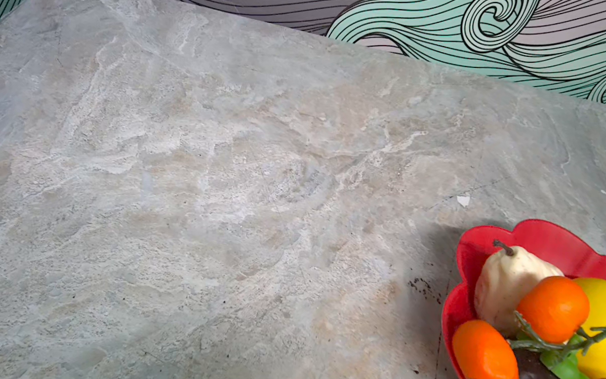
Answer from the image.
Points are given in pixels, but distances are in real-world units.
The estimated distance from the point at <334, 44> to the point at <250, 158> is 30.3 centimetres.
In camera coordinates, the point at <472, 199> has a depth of 40.6 centimetres.
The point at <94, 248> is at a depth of 26.1 centimetres.
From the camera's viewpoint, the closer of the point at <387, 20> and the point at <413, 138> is the point at <413, 138>.
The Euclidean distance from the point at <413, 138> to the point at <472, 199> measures 10.4 centimetres.
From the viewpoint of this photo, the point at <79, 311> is 23.0 centimetres away.
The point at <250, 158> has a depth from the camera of 36.1 centimetres.
